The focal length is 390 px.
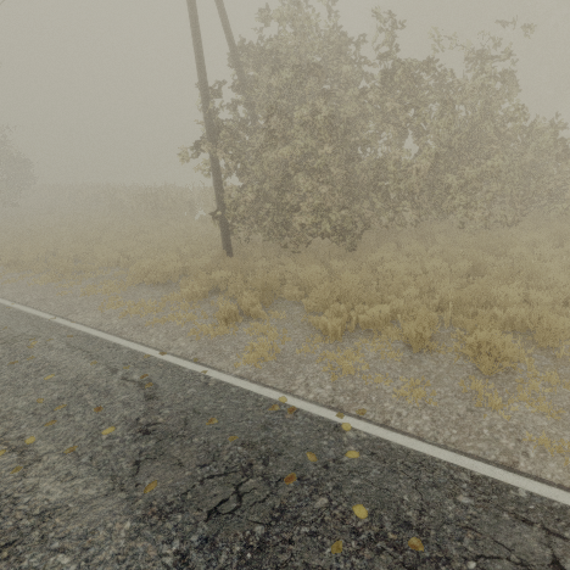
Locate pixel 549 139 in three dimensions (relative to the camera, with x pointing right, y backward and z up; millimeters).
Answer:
(8344, -11602, 4581)

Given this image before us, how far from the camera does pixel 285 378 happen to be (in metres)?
6.26

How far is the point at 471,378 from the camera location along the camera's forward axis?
18.2ft

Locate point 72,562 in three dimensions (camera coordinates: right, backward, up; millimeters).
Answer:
(-1888, -3670, -2485)

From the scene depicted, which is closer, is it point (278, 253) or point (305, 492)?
point (305, 492)

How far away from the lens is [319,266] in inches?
420

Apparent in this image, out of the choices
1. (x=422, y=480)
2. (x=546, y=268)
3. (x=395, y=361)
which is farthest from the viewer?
(x=546, y=268)

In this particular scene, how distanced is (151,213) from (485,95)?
695 inches

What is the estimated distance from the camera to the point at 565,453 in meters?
4.13

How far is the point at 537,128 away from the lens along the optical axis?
11.0m

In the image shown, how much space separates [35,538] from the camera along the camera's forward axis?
13.0 feet

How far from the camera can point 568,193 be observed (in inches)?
437

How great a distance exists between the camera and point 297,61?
36.7ft

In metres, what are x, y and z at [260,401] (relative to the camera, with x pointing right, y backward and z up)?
(-0.33, -5.59, -1.65)

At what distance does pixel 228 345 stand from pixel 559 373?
18.2 feet

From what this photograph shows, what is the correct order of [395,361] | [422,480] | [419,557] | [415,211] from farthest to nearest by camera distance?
[415,211]
[395,361]
[422,480]
[419,557]

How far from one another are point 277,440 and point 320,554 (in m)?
1.53

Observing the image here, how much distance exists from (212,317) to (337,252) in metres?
4.37

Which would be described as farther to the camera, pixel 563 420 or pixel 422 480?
pixel 563 420

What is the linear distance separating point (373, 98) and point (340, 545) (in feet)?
32.1

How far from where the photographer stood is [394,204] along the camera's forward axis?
1145cm

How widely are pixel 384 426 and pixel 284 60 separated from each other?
11282 mm
